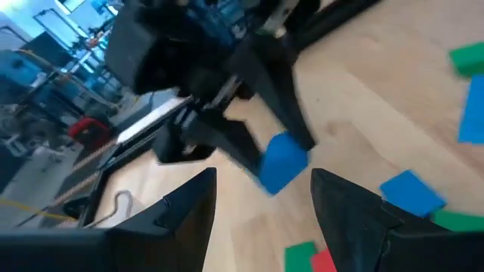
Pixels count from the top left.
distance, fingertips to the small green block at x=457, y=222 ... 6.0 in
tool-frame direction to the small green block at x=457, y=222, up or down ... down
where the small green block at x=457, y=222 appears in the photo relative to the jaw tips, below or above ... below
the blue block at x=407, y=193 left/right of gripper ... right
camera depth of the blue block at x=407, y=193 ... 7.8 in
